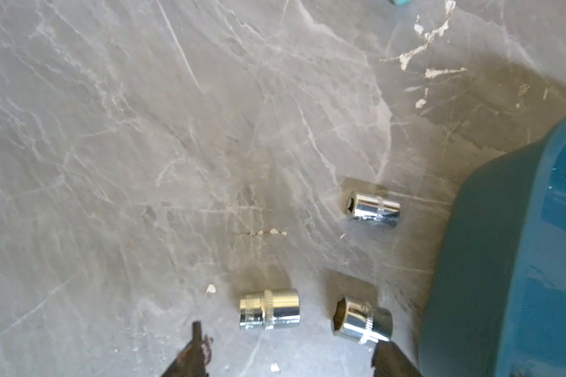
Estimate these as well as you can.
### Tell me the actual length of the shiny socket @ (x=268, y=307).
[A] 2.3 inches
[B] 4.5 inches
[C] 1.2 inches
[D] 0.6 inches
[C] 1.2 inches

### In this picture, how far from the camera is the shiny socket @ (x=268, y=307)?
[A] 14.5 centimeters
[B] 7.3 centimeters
[A] 14.5 centimeters

